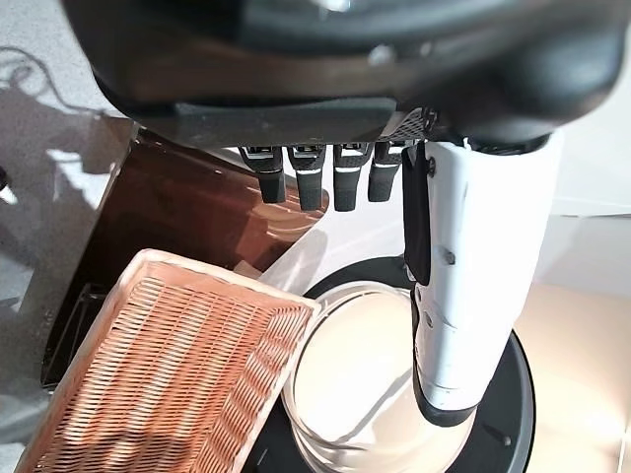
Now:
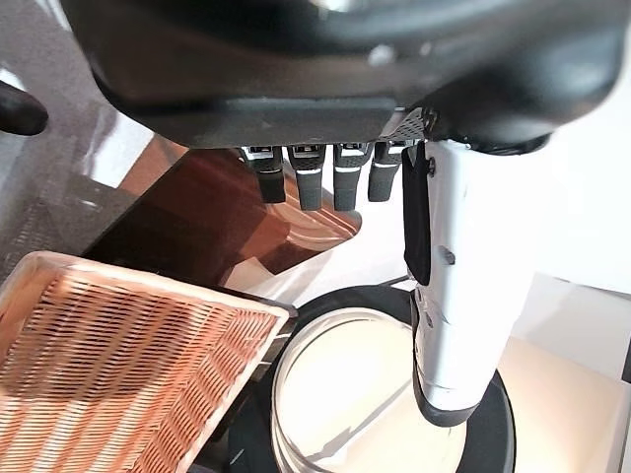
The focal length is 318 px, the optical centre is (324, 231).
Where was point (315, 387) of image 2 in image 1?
[329, 373]
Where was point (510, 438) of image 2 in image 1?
[524, 374]
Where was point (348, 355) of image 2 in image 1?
[354, 334]
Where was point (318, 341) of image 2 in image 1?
[322, 327]
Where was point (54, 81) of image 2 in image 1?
[6, 135]
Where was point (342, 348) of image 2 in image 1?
[347, 328]
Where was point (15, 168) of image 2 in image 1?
out of view
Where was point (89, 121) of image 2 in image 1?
[49, 166]
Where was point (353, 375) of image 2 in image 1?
[364, 353]
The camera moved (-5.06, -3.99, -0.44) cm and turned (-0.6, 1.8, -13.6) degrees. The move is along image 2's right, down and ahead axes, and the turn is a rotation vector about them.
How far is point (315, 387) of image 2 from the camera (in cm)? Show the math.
Same point in image 1: (329, 373)
Lens distortion: small
Corrected for the turn = (329, 373) rotated by (0.6, -1.8, 13.6) degrees = (286, 365)
Parallax in x = 286 - 315 = -29 px
Pixels from centre = 286 - 324 = -38 px
Depth = (focal length · move right - pixels from centre · move ahead) / parallax = (318 · (-5.06) - (-38) · (-0.44)) / (-29) = (-1609.08 - 16.72) / (-29) = -1625.8 / (-29) = 56.1 cm
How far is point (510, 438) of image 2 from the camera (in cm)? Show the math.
Same point in image 1: (524, 374)
Lens distortion: small
Corrected for the turn = (524, 374) rotated by (0.6, -1.8, 13.6) degrees = (472, 408)
Parallax in x = 472 - 510 = -38 px
Pixels from centre = 472 - 324 = 148 px
Depth = (focal length · move right - pixels from centre · move ahead) / parallax = (318 · (-5.06) - 148 · (-0.44)) / (-38) = (-1609.08 - (-65.12)) / (-38) = -1543.96 / (-38) = 40.6 cm
